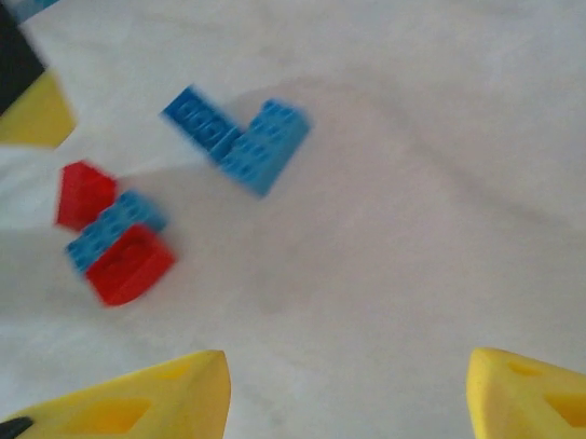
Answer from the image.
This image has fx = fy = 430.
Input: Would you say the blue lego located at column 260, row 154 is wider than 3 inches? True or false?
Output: False
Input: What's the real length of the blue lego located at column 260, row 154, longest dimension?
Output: 2.4 inches
